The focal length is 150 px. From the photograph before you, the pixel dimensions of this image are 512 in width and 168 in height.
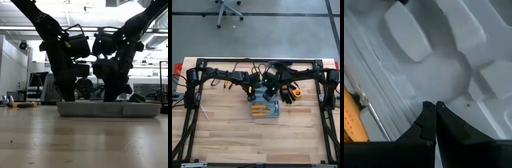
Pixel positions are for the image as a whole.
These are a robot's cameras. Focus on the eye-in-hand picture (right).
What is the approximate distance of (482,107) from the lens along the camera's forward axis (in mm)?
115

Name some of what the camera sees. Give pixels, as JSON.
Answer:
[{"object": "raised rib", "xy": [473, 79]}]

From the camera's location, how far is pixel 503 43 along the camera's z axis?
0.11 metres

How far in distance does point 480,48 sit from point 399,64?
0.07 m

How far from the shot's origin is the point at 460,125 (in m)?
0.07

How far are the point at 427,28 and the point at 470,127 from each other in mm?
85

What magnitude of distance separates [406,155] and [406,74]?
100 millimetres

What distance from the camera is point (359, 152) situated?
0.03 meters

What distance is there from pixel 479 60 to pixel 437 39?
35mm

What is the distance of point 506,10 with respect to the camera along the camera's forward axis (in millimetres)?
105

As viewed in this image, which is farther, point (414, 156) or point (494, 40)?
point (494, 40)

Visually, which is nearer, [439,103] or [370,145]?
[370,145]

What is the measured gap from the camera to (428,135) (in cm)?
6.1

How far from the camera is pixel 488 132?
0.11m

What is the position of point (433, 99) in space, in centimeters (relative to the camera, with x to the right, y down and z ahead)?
(0.4, 1.3, 12.6)

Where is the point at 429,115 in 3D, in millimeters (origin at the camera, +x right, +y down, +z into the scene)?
(1, 17, 82)

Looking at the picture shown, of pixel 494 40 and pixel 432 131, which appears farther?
pixel 494 40

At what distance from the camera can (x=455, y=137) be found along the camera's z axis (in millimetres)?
61
